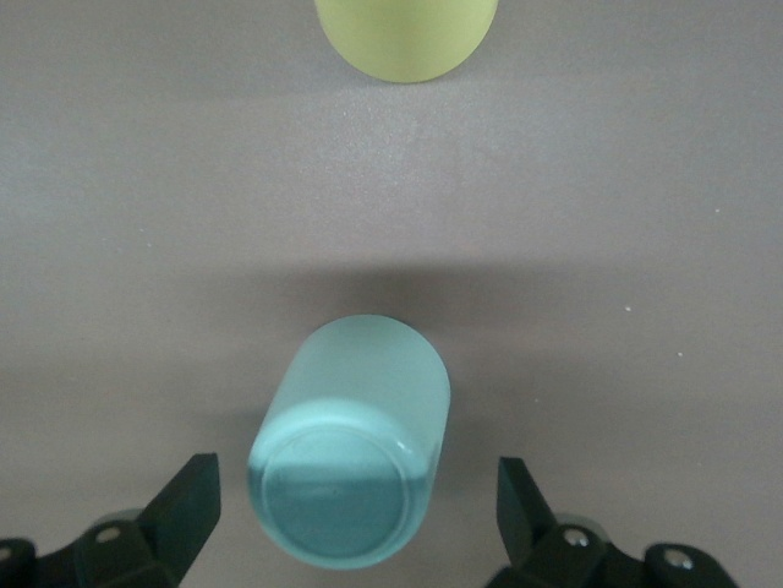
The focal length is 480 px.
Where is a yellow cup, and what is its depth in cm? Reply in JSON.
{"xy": [404, 42], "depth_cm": 16.5}
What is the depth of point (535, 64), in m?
0.195
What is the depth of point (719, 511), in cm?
22.2
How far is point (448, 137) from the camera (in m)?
0.201
